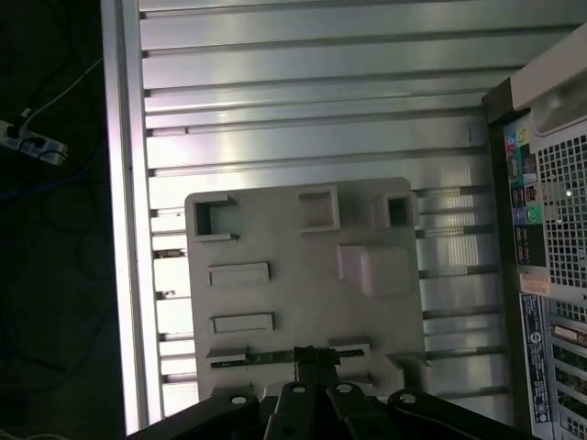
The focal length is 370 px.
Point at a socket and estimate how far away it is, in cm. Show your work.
Location: (31, 150)
Opposite edges: (27, 154), (35, 132)
Size in pixels = √((35 - 27)² + (154 - 132)²) = 23 px
Actual size ≈ 7.3 cm
Distance = focal length × actual size / size in pixels = 370 × 7.3 / 23 = 117.4 cm
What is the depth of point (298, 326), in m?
0.342
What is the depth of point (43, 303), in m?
1.151
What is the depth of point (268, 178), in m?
0.355
